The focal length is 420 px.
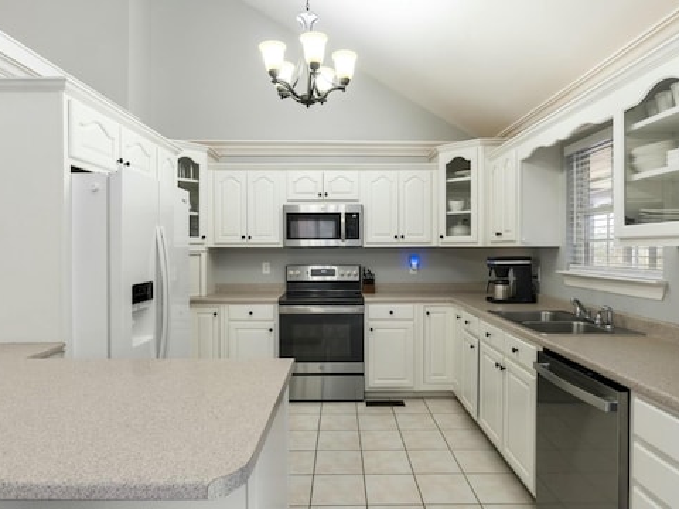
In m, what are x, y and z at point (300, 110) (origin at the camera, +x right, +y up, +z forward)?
(-0.38, 1.40, 4.11)

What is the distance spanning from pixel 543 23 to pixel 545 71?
17.8 inches

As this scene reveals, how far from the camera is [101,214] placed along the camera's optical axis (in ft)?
6.10

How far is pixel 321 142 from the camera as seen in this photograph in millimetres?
4030

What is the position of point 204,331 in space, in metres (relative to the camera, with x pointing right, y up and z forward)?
(-1.15, -0.66, 3.58)

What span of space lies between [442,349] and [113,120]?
2.93m

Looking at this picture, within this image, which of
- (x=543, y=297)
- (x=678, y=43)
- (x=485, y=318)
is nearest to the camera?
(x=678, y=43)

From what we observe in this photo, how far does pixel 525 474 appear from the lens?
216cm

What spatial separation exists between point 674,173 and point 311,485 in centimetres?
229

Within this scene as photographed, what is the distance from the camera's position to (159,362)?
147 centimetres

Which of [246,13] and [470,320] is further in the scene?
[246,13]

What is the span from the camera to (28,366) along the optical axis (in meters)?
1.39

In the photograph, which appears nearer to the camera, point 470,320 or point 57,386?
point 57,386

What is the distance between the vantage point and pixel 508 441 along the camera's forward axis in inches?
93.9

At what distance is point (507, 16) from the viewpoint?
239cm

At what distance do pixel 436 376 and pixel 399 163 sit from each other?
203cm

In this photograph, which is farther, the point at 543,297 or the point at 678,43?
the point at 543,297

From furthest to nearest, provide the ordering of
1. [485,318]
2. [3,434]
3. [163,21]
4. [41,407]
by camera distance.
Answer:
[163,21] → [485,318] → [41,407] → [3,434]

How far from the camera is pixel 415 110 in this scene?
413cm

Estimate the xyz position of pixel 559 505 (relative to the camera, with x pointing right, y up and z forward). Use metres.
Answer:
(0.95, -1.09, 1.81)

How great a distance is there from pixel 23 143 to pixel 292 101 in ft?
8.82

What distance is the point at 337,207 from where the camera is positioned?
3801 millimetres

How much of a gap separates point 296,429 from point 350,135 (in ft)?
8.85
